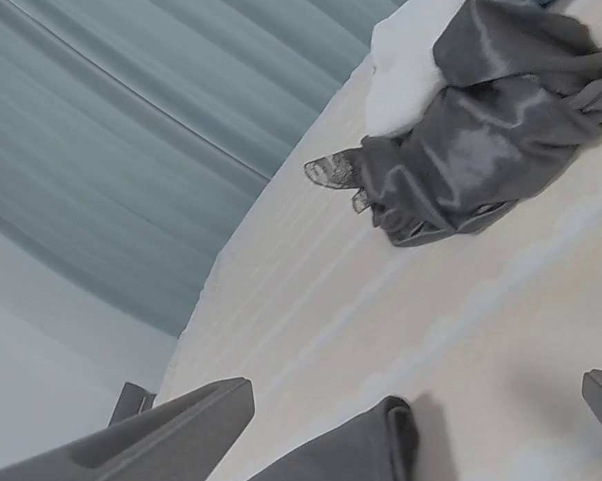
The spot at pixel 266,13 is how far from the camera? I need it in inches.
That's 50.9 inches.

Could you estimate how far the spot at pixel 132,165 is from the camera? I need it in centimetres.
Its depth is about 183.5 centimetres.

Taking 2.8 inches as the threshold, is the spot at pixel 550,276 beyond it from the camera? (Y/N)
Y.

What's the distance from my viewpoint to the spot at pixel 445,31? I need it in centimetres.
16.3 centimetres from the camera.

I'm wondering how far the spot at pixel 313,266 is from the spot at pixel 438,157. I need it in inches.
9.2 inches

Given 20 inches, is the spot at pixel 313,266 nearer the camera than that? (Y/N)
Y.

